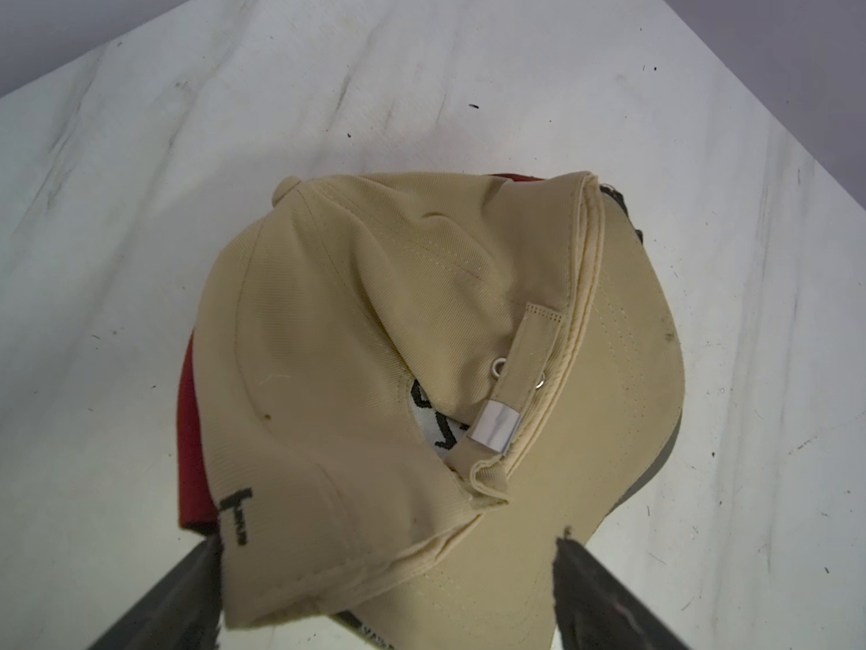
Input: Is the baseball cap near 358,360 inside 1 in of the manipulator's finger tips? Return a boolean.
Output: false
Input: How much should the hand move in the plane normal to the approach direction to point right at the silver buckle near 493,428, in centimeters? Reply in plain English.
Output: Aligning the claw with the silver buckle near 493,428 in the gripper frame takes 4.5 cm to the right and 2.4 cm down.
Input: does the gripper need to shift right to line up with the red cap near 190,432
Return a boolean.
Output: false
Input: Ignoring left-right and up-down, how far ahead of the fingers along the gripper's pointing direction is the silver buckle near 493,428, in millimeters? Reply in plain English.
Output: In the gripper's forward direction, the gap from the tips to the silver buckle near 493,428 measures 78 mm.
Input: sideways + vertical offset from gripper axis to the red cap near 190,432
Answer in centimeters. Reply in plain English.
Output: In the gripper frame, pointing the fingers straight at the red cap near 190,432 calls for a shift of 5.2 cm to the left and 2.4 cm up.
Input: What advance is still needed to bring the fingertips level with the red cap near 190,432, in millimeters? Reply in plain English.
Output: The forward distance from the fingertips along the gripper's pointing direction to the red cap near 190,432 is 17 mm.
